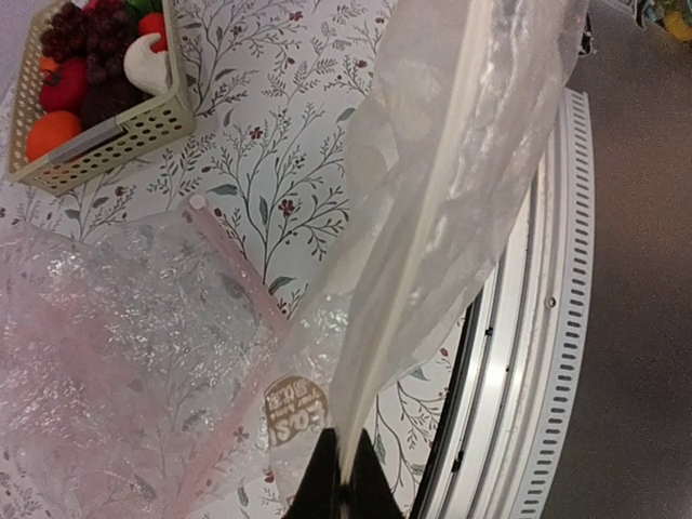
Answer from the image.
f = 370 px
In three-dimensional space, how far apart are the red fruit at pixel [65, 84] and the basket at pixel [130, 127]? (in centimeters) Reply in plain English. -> It's about 12.4 cm.
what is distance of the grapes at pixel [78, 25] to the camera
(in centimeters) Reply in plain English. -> I'd estimate 28.9 cm.
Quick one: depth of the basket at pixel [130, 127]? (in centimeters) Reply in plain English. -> The depth is 29.3 cm.
